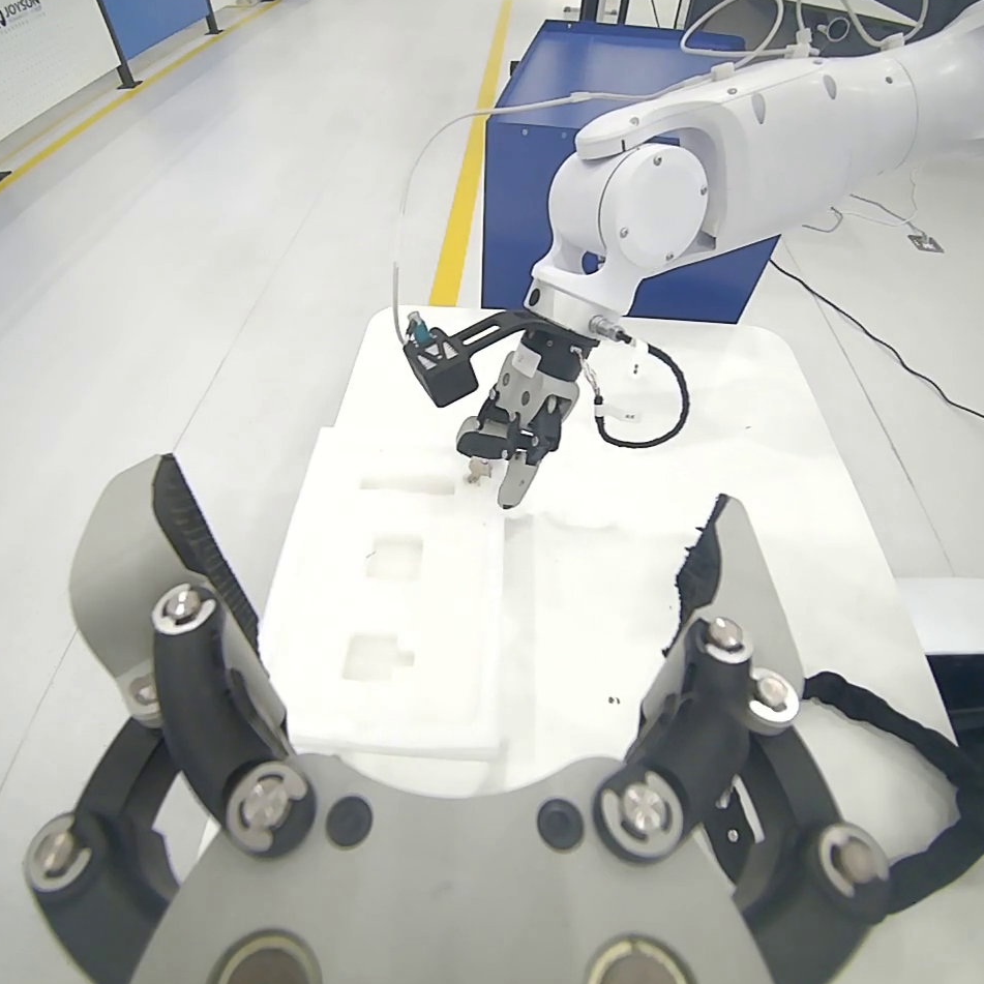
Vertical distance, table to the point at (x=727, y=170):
12 inches
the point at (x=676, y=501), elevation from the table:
0 inches
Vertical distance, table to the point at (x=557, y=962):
15 inches
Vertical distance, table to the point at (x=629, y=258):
10 inches
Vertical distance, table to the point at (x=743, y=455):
0 inches
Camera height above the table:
17 inches
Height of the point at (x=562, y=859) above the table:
15 inches
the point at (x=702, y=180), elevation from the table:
12 inches
